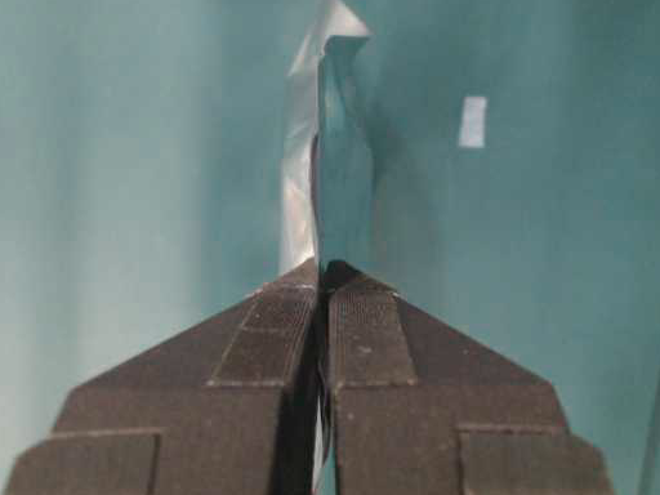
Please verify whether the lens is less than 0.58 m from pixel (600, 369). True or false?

True

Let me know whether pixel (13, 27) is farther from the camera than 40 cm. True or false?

False

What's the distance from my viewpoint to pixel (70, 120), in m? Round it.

0.31 m

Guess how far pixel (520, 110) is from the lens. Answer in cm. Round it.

31 cm

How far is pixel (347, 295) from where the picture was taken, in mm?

127 mm

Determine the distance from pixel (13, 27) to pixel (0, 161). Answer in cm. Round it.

5 cm

